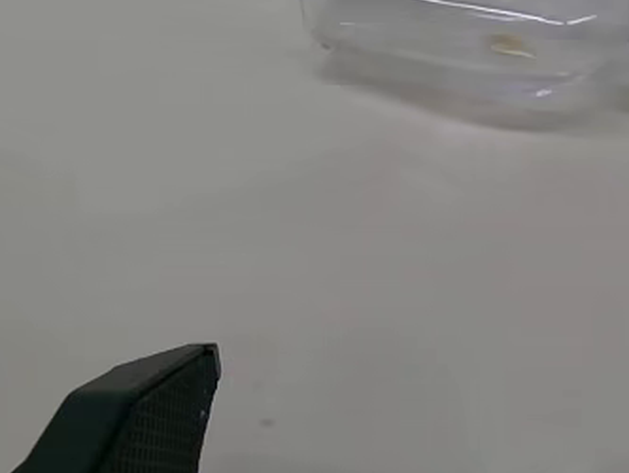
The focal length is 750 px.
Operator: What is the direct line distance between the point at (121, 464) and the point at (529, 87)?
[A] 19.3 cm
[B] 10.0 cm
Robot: A
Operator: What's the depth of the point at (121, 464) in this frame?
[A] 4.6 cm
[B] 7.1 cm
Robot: B
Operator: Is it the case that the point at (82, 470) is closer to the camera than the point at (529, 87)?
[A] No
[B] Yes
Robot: B
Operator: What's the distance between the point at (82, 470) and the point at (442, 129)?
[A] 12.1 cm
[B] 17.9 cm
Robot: B
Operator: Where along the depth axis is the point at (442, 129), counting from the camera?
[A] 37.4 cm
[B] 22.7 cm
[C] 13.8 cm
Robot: B
